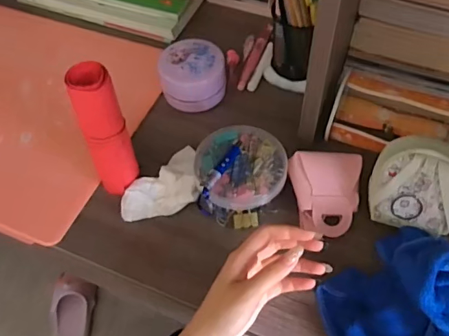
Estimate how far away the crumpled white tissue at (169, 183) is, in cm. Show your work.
Endpoints: (122, 218), (194, 170)
True size ~ 9.9 cm
Size in pixels = sqrt((194 - 122)**2 + (218 - 170)**2) = 87 px
Focal length ~ 460 px
Depth = focal length * true size / size in pixels = 460 * 9.9 / 87 = 52.3 cm
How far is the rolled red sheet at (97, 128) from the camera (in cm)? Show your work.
Endpoints: (79, 62), (123, 193)
True size ~ 14.3 cm
Size in pixels = sqrt((123 - 79)**2 + (193 - 62)**2) = 138 px
Depth = focal length * true size / size in pixels = 460 * 14.3 / 138 = 47.7 cm
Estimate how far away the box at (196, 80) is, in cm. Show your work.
Endpoints: (192, 38), (192, 112)
True size ~ 9.6 cm
Size in pixels = 112 - 38 = 74 px
Depth = focal length * true size / size in pixels = 460 * 9.6 / 74 = 59.7 cm
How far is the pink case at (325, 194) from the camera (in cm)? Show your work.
Endpoints: (326, 152), (326, 237)
True size ~ 9.0 cm
Size in pixels = 237 - 152 = 85 px
Depth = focal length * true size / size in pixels = 460 * 9.0 / 85 = 48.7 cm
